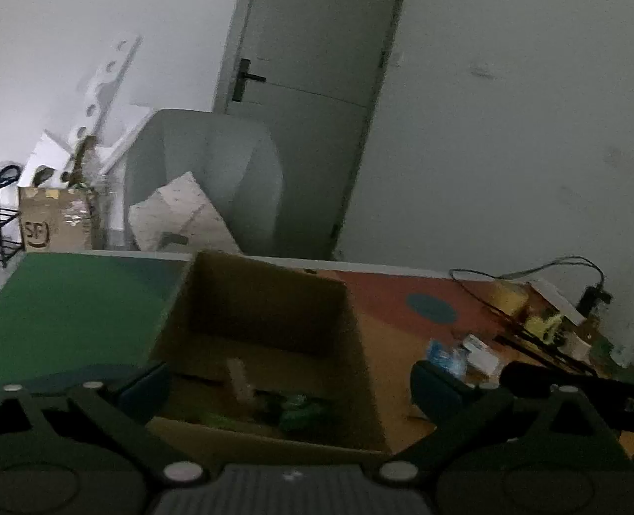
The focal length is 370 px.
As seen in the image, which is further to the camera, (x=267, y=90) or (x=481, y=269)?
(x=267, y=90)

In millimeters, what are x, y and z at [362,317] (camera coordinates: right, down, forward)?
(63, 83, 504)

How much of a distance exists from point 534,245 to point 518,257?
73 mm

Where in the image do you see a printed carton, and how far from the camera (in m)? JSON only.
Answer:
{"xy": [53, 222], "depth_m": 1.379}

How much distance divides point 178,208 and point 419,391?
0.962m

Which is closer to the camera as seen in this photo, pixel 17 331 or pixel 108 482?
pixel 108 482

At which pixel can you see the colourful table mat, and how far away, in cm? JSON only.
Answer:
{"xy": [63, 301], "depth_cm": 35.5}

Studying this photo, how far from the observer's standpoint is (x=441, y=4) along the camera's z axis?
138.3 cm

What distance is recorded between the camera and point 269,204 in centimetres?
104.8

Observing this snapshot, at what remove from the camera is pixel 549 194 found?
94.0 cm

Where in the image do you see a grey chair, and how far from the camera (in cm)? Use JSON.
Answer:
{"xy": [206, 177], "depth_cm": 104.7}

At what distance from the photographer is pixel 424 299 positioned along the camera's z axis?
0.604 m

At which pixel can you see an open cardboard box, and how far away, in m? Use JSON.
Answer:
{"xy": [260, 341], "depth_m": 0.381}

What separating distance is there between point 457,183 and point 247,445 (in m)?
1.358

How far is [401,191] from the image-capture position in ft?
5.554

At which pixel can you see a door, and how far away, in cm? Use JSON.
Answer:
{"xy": [320, 93], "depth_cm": 184.1}

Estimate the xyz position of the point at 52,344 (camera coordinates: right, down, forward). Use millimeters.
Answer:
(-265, 85, 294)

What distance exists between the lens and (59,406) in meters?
0.071

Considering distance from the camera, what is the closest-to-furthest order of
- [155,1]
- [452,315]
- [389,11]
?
[452,315] → [155,1] → [389,11]

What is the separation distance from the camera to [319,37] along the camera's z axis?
1693 millimetres

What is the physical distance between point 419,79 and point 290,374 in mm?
1641

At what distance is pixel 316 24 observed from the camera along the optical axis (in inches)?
65.16
